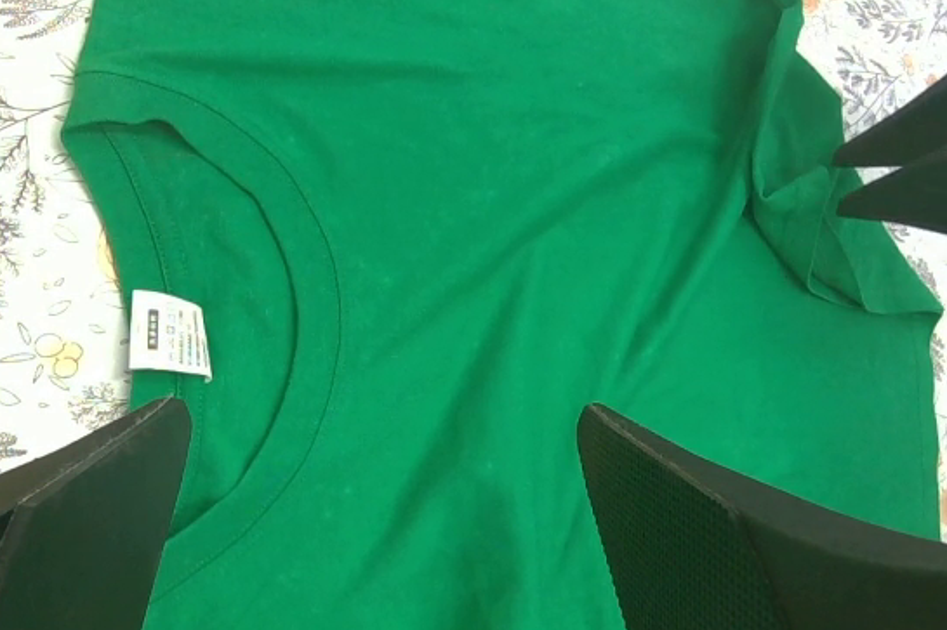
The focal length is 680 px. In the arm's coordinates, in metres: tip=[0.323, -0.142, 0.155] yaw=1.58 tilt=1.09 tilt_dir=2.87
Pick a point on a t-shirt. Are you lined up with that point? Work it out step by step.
T-shirt: pixel (476, 174)
Going straight down, the gripper lands at: (222, 425)
Offset right in the image ≈ 0.118 m
Offset up in the image ≈ 0.123 m
Image right, in the arm's axes = (cos(yaw), sin(yaw)) = (cos(1.58), sin(1.58)) = (-0.009, 1.000)
Image up, in the arm's axes = (-sin(yaw), cos(yaw)) = (-1.000, -0.009)
Move = offset right * image right + offset up * image up = 0.118 * (-0.009, 1.000) + 0.123 * (-1.000, -0.009) = (-0.124, 0.117) m
Goal = tip + move = (0.323, -0.142) + (-0.124, 0.117) = (0.199, -0.025) m
Length of the move = sqrt((-0.124)^2 + 0.117^2) = 0.170 m
Lined up (within 0.02 m)? 0.170 >= 0.02, so no
